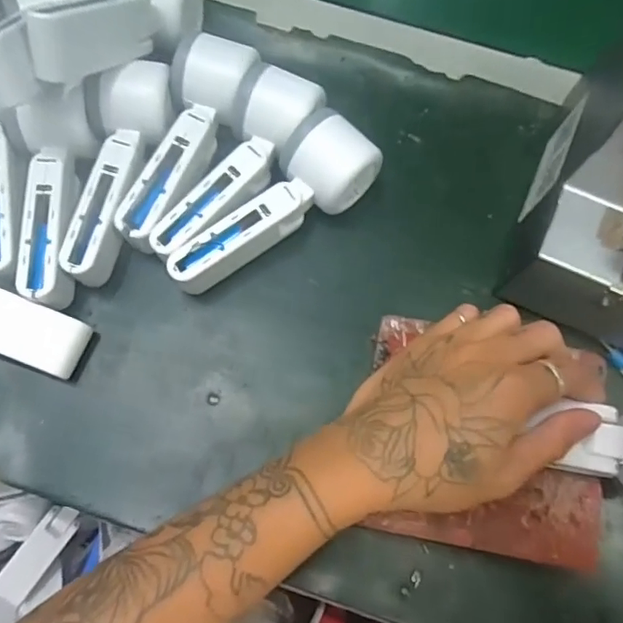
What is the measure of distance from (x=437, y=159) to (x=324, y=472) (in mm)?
274

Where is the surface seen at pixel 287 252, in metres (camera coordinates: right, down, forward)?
(-0.018, -0.044, 0.399)

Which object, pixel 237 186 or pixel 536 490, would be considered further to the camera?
pixel 237 186

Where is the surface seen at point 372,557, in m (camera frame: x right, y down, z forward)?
(0.039, 0.156, 0.344)

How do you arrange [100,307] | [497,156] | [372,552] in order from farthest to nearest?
[497,156], [100,307], [372,552]

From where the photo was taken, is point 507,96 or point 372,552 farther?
point 507,96

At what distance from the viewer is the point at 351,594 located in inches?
13.35

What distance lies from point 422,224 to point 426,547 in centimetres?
22.9

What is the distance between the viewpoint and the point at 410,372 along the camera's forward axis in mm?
302

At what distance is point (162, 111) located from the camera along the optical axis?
38.7 centimetres

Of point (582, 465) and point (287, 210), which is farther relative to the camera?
point (287, 210)

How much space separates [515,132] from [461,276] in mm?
134

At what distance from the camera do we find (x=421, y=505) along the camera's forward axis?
276 mm

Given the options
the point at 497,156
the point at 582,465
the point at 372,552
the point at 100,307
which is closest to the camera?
the point at 582,465

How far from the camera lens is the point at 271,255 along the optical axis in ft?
1.308

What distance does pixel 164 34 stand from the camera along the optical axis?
1.327 ft

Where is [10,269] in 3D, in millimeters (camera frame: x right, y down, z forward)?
(-196, -27, 354)

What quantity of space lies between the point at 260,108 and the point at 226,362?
178mm

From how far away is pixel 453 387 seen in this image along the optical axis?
0.278m

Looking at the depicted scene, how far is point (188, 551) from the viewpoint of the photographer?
274 millimetres

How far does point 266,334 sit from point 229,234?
74 mm

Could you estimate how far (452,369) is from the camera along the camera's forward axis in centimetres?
28.4

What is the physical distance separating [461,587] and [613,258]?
22.4 centimetres
